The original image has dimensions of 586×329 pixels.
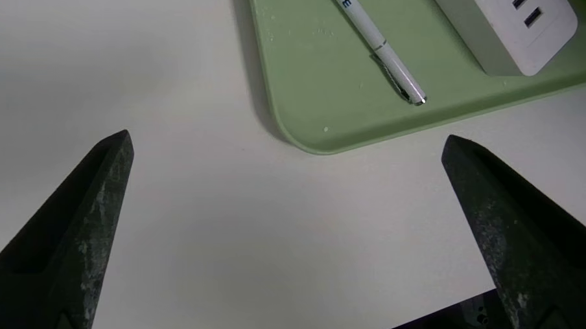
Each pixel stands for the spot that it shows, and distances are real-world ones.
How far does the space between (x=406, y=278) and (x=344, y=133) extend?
11.9 centimetres

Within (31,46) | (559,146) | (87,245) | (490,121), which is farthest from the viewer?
(559,146)

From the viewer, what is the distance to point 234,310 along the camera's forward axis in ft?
0.86

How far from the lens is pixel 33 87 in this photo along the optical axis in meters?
0.20

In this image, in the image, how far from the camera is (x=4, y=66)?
0.19 metres

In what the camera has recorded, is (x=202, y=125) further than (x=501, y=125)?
No

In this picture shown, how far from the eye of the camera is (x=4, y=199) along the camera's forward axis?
0.20 meters

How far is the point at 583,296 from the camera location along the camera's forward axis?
7.6cm

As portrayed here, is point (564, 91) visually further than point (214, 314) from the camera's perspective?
Yes

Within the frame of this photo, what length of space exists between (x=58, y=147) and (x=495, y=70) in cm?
27.0

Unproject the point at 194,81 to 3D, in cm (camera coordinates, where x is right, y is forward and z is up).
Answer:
(-5.5, 22.7, 4.6)

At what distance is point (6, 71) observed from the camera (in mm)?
193

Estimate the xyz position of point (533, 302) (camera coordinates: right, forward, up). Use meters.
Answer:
(0.049, 0.090, -0.028)

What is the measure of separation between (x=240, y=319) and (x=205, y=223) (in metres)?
0.07

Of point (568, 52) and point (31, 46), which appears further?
point (568, 52)

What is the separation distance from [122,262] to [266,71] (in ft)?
0.45

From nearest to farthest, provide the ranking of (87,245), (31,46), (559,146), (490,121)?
(87,245) < (31,46) < (490,121) < (559,146)

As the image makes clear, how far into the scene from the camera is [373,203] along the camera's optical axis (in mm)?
283

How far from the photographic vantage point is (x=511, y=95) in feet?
1.00

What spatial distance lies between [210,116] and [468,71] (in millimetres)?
175

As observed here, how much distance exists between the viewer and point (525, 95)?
0.31m

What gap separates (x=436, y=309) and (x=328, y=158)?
15.0 cm

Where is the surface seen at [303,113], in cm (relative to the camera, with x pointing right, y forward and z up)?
(0.6, 25.1, 3.1)
